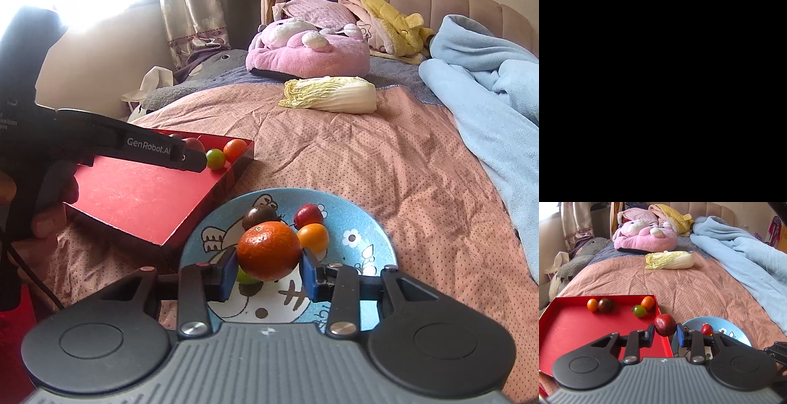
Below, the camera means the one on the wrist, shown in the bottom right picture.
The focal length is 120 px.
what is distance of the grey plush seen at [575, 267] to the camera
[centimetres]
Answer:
61.8
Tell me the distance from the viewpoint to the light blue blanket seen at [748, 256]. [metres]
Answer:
0.459
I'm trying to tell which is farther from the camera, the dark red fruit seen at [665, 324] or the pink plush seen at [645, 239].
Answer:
pink plush
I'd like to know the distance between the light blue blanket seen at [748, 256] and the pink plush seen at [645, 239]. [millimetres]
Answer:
539
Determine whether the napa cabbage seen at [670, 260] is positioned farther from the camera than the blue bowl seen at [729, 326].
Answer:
Yep
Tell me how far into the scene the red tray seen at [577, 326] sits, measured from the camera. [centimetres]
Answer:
22.6
